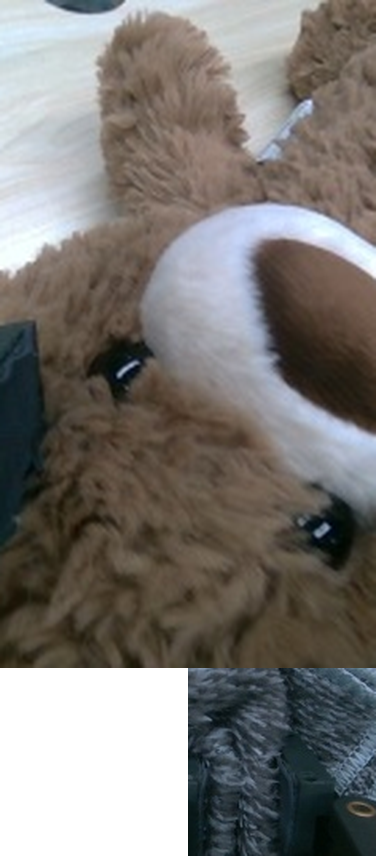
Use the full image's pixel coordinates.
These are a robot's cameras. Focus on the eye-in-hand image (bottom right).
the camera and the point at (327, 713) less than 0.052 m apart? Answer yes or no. no
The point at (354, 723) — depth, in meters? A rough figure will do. roughly 0.11 m
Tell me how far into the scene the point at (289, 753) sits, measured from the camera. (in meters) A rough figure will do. roughly 0.09 m
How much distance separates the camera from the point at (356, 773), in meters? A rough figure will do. roughly 0.11 m
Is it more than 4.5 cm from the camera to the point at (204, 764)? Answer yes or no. yes
